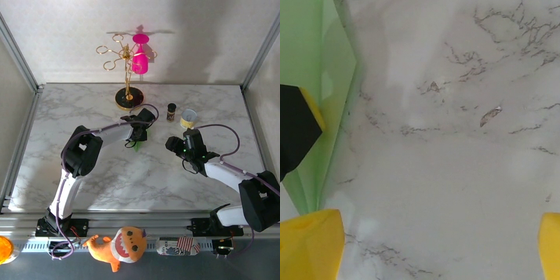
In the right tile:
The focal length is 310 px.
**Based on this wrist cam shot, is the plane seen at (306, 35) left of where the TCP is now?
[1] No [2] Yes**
2

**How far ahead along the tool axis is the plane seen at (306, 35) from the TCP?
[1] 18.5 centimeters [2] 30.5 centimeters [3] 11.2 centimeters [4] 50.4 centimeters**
1

